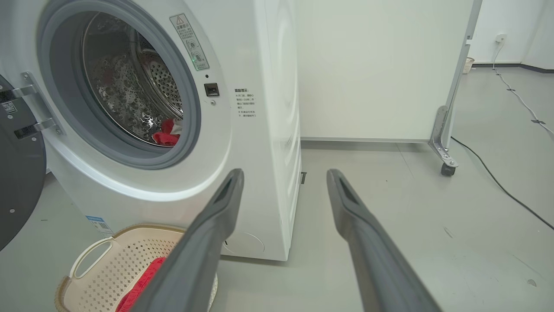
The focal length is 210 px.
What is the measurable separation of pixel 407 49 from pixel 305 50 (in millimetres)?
347

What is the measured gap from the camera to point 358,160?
0.94 metres

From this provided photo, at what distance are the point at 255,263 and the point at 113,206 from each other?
383mm

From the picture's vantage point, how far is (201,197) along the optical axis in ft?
1.46

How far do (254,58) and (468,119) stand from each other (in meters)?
1.51

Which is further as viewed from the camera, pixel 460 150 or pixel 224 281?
pixel 460 150

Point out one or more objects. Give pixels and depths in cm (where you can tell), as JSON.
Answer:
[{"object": "washing machine", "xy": [263, 65], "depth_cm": 29.6}, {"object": "red garment", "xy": [138, 286]}, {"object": "basket", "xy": [130, 255], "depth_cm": 52.5}]

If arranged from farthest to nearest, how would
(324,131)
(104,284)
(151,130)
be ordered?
(324,131)
(151,130)
(104,284)

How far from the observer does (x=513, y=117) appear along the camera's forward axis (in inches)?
47.51

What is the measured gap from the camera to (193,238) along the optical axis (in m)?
0.07

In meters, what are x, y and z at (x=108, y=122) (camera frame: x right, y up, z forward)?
(-0.393, 0.105, 0.491)

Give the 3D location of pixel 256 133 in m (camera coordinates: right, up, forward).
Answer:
(-0.033, 0.058, 0.348)

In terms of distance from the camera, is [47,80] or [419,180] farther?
[419,180]

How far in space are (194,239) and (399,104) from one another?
3.110 feet

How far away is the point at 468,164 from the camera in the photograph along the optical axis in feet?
2.84

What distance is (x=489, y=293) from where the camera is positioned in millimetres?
452

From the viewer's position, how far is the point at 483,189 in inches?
28.87

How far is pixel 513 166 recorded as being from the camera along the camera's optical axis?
2.700ft
